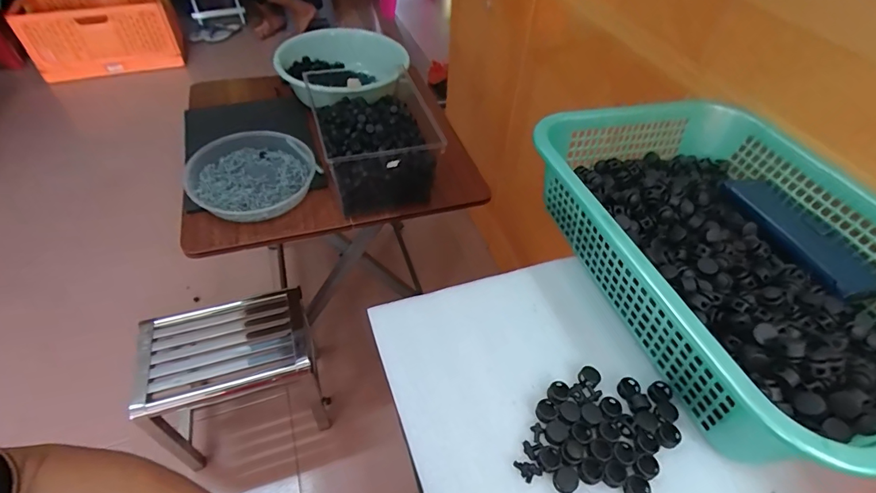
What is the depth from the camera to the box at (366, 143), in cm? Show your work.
Opposite edges: (351, 71), (351, 218)
Physical size parallel to the image plane ≈ 29.0 cm
Apparent size = 218 − 71 = 147 px
Focal length ≈ 440 px
Distance = focal length × physical size / apparent size = 440 × 29.0 / 147 = 86.8 cm
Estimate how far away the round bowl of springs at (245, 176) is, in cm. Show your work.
Opposite edges: (184, 192), (316, 160)
Physical size parallel to the image plane ≈ 26.1 cm
Apparent size = √((316 − 184)² + (192 − 160)²) = 136 px
Distance = focal length × physical size / apparent size = 440 × 26.1 / 136 = 84.4 cm
